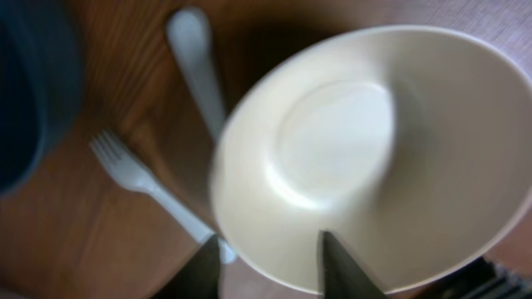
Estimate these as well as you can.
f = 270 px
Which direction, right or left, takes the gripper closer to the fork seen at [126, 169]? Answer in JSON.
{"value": "left"}

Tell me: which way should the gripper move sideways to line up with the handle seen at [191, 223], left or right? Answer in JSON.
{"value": "left"}

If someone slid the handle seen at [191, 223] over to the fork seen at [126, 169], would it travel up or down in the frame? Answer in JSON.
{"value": "up"}

